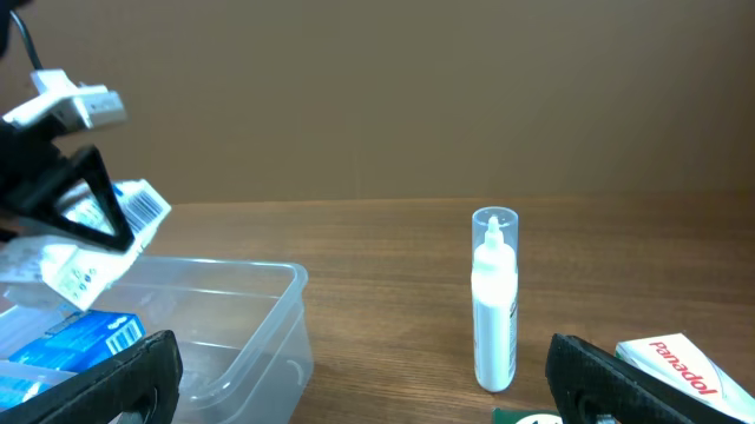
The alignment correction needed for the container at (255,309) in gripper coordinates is 11 centimeters left and 15 centimeters down.
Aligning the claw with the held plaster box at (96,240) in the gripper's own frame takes 19 centimeters left and 6 centimeters down.
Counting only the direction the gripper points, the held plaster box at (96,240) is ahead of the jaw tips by 16 centimeters.
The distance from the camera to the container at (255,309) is 34 centimeters.
